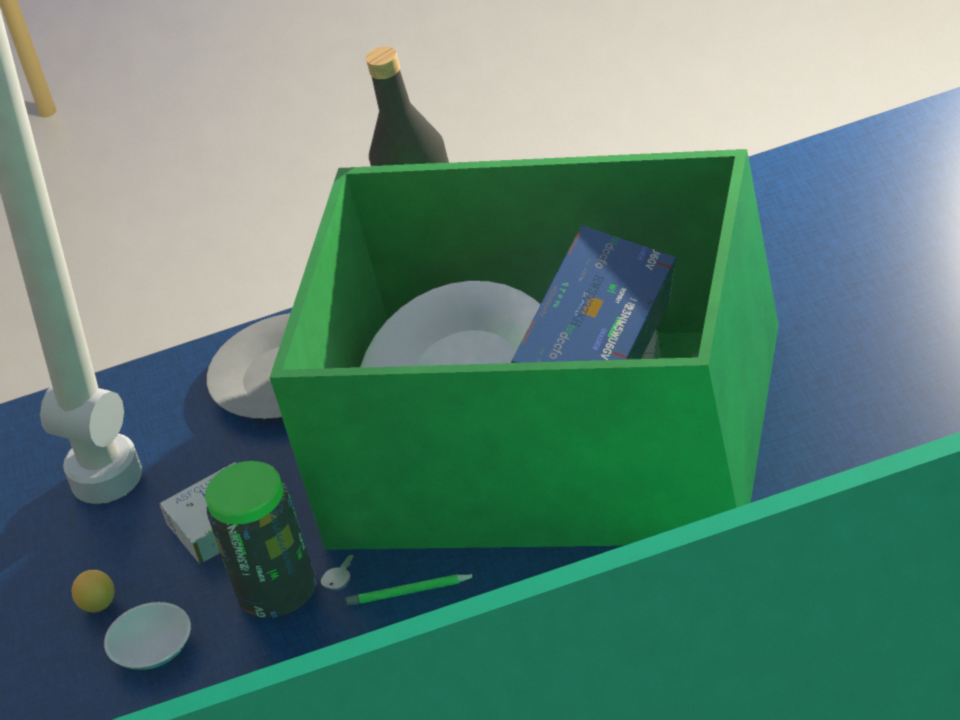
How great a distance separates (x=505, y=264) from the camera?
3.059m

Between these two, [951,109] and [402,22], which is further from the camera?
[402,22]

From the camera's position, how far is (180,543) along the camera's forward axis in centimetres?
299.7

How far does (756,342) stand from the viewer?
115.80 inches

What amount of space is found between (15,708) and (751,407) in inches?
28.84

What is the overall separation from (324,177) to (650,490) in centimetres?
185.9

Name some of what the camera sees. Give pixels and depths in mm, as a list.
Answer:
- jar [259,539]: 2824 mm
- key [337,576]: 2916 mm

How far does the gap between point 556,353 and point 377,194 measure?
0.295 m

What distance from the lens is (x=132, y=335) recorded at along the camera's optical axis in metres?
4.410

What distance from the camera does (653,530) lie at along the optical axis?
285.6 centimetres

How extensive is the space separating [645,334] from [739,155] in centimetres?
19.0

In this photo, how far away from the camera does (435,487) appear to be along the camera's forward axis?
286.8 cm

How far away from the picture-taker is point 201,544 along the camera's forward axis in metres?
2.958

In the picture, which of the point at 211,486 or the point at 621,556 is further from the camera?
the point at 211,486

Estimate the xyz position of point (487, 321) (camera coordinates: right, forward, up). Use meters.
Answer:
(0.007, 2.982, 0.037)

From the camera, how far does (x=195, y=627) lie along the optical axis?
9.537 feet

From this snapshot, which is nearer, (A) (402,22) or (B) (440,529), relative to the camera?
(B) (440,529)

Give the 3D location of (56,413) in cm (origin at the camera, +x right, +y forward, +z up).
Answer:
(-40.7, 301.0, -5.1)
